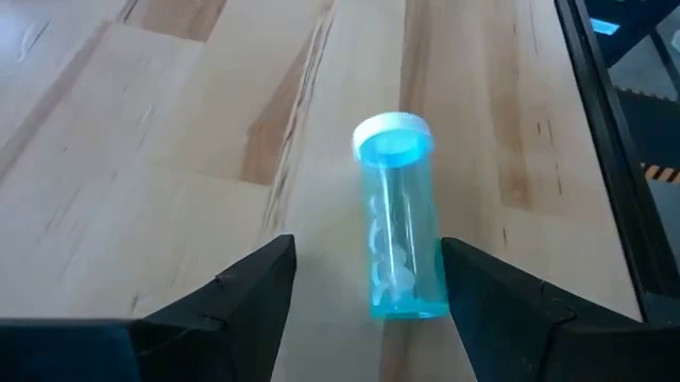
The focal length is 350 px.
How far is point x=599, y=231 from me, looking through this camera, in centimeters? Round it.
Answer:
Roughly 14 cm.
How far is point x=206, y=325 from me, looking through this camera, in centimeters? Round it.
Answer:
Roughly 5 cm.
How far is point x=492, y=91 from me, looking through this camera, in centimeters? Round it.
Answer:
Roughly 17 cm.
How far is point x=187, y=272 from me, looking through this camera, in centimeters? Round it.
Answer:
Roughly 11 cm.
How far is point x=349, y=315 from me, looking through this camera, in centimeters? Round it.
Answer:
Roughly 11 cm.
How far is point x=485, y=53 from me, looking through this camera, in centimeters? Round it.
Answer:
Roughly 18 cm.
